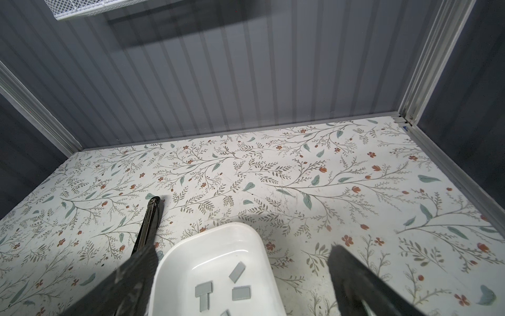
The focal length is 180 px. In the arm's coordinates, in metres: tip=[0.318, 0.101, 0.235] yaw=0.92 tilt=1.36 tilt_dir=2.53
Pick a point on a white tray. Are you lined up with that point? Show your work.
White tray: at (202, 259)
Spot straight below the gripper: below the picture
Gap right in the picture ≈ -0.107 m
Gap up in the picture ≈ 0.089 m
Picture right, in the arm's axes = (cos(yaw), sin(yaw)) = (cos(0.92), sin(0.92)) = (0.606, 0.796)
Picture up, in the arm's axes = (-sin(yaw), cos(yaw)) = (-0.796, 0.606)
Move = gap right × picture right + gap up × picture up = -0.107 × (0.606, 0.796) + 0.089 × (-0.796, 0.606) = (-0.136, -0.031) m
Goal = tip + move = (0.318, 0.101) + (-0.136, -0.031) = (0.182, 0.070) m
Distance to move = √((-0.136)² + (-0.031)²) = 0.139 m
Lined up (within 0.02 m)? 0.139 ≥ 0.02, so no
